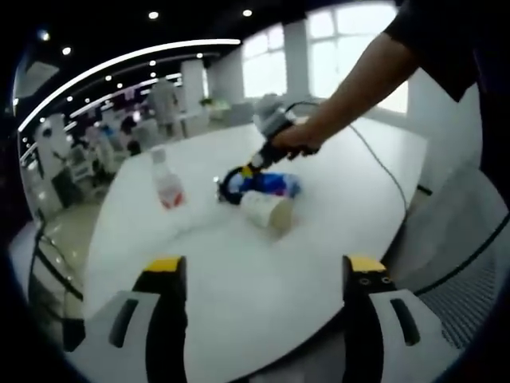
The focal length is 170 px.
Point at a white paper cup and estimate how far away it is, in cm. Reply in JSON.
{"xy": [268, 211], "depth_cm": 28.3}
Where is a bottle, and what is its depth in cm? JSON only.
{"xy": [169, 187], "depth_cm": 27.1}
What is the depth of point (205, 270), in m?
0.245
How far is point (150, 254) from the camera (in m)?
0.262
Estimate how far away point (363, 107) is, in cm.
22.5
